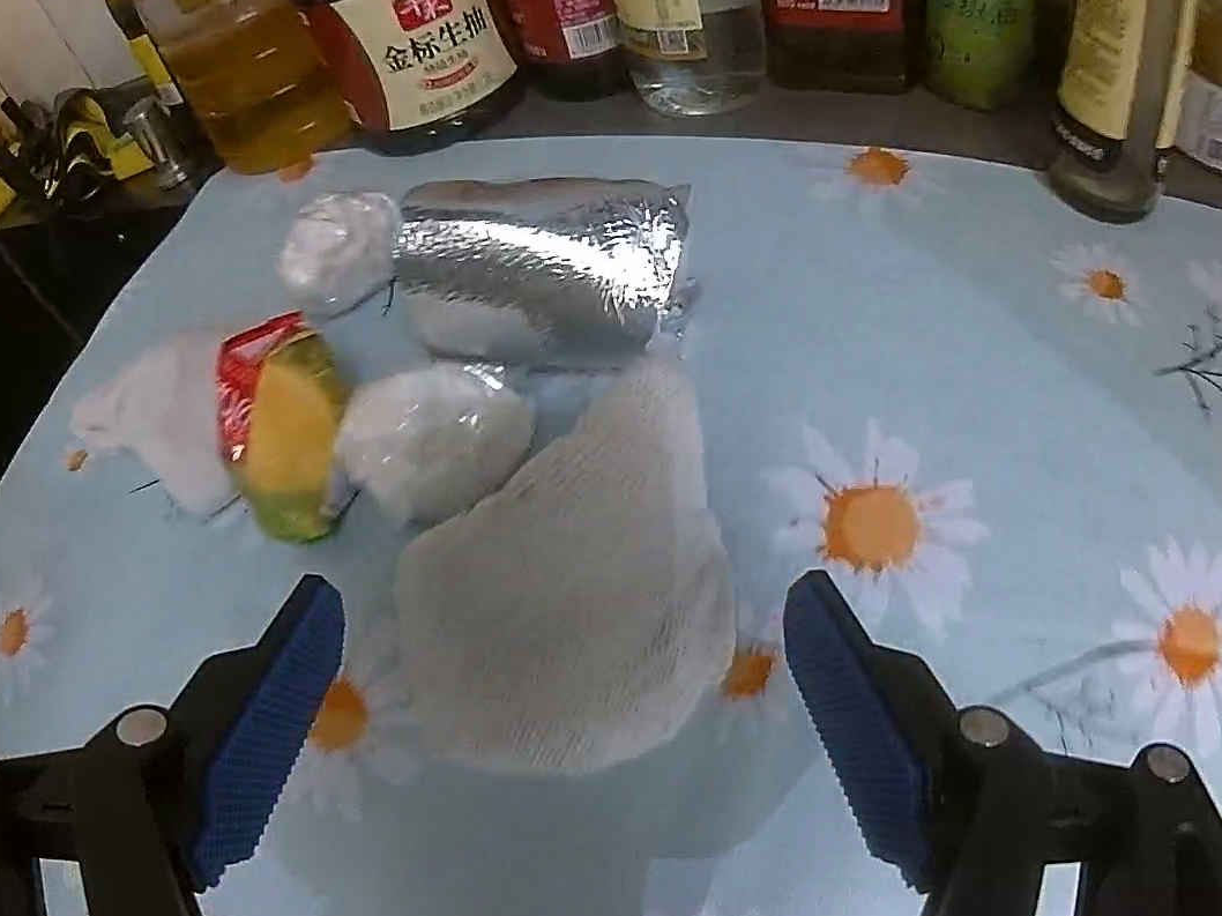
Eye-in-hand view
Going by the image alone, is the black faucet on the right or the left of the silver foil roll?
left
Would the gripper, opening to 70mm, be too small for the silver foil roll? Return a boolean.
False
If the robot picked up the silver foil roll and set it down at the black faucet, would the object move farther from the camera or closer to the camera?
farther
